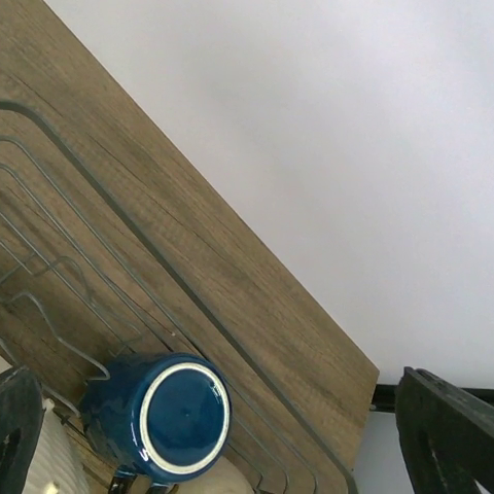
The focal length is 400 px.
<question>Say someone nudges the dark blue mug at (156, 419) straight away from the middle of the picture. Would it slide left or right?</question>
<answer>left</answer>
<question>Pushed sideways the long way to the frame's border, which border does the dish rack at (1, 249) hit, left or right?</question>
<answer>right</answer>
